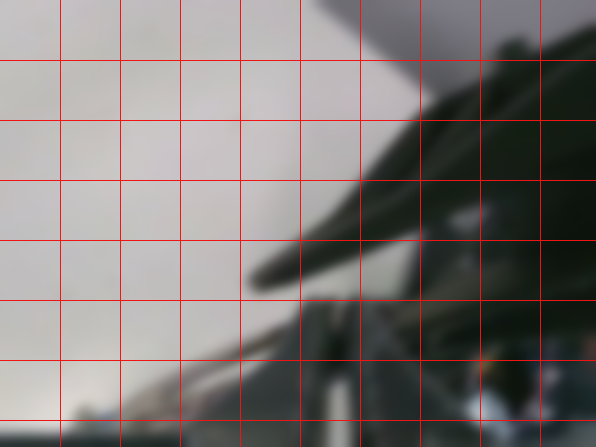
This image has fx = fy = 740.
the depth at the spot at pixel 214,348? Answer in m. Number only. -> 0.443
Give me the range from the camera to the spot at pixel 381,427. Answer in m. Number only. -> 0.080
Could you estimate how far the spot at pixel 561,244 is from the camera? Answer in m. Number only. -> 0.169
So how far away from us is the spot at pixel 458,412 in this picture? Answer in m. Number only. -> 0.087
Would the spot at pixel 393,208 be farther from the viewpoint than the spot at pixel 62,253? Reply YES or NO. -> NO.
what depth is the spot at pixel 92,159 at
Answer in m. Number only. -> 0.469
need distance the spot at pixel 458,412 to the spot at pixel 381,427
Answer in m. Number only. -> 0.012
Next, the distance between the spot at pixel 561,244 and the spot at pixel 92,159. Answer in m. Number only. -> 0.358
